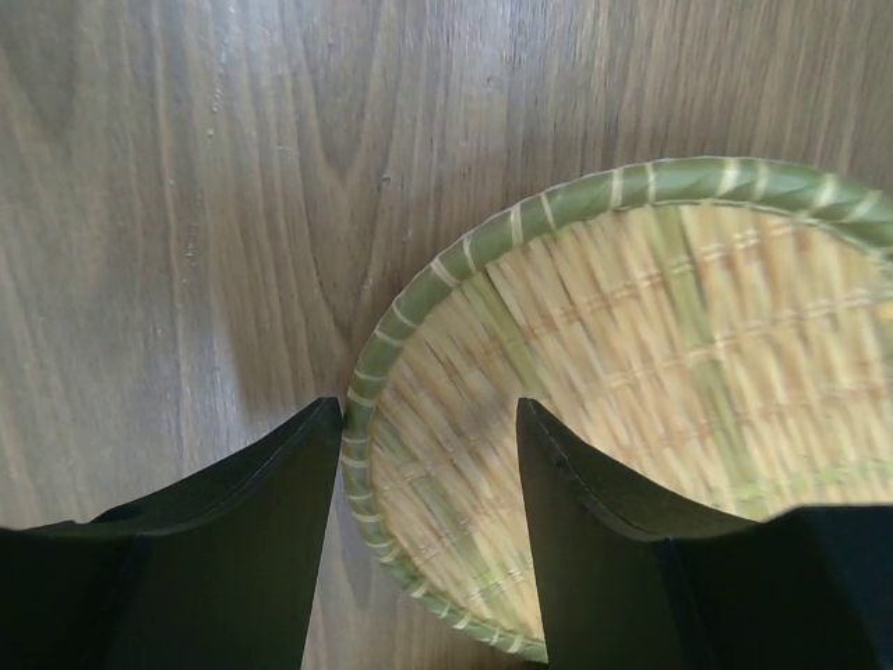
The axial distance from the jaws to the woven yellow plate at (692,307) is 1.1 inches.
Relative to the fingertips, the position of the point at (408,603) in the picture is lower.
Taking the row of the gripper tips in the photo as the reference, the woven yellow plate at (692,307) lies above it.
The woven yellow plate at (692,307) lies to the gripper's right.
